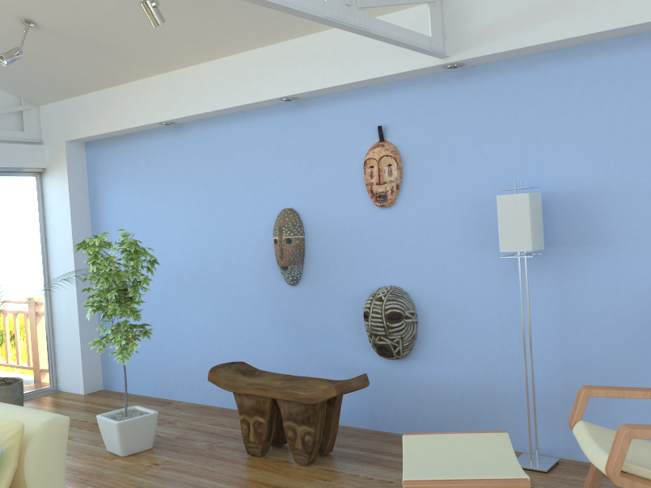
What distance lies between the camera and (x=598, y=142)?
3.72 metres

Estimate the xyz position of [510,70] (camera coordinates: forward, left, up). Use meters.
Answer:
(3.96, -1.02, 0.95)

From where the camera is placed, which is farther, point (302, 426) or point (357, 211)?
point (357, 211)

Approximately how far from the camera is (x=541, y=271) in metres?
3.94

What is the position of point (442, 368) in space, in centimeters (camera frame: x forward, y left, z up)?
(434, -70, -75)

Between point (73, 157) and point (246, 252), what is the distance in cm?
204

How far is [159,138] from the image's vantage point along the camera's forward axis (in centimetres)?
568

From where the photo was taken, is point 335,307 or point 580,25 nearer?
point 580,25

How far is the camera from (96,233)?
6.25m

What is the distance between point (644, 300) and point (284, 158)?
8.04 ft

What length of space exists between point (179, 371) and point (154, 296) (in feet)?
2.12

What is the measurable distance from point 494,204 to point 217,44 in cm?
214

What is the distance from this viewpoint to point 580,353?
152 inches

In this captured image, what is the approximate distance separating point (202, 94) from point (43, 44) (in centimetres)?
124

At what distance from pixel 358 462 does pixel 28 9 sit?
3590 millimetres

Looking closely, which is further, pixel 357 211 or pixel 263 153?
pixel 263 153

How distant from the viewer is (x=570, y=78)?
378 cm

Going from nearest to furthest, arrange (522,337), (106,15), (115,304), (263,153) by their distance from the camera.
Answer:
(522,337), (115,304), (106,15), (263,153)

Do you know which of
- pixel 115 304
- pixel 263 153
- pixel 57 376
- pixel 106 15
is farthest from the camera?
pixel 57 376

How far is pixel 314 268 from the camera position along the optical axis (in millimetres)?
4860

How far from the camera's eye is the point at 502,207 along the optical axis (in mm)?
3783

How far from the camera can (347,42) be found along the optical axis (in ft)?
14.2

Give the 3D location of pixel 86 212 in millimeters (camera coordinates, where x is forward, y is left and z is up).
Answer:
(6247, 2105, 274)
